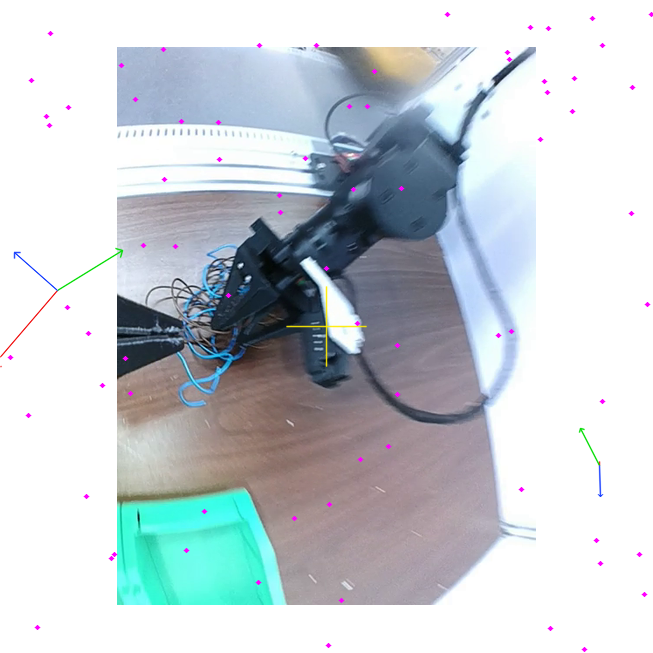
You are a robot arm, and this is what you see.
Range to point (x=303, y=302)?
247 mm.
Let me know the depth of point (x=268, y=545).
193 mm.
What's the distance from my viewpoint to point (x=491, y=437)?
477 mm.
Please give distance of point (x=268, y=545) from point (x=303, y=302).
206 mm.
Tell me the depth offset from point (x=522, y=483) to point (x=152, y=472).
-245 mm.
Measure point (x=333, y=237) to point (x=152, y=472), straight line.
272 mm.
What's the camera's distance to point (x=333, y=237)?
232 mm.
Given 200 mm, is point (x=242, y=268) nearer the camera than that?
No.
